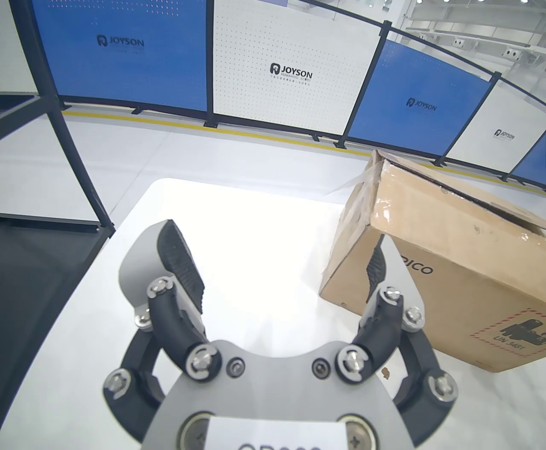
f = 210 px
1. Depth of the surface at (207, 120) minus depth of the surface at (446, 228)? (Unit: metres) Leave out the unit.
1.88
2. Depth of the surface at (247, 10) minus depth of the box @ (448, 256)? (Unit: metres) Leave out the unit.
1.32
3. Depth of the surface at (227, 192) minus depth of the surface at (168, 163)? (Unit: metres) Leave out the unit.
-1.06
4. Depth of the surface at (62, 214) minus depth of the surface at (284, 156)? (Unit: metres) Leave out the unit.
-0.94
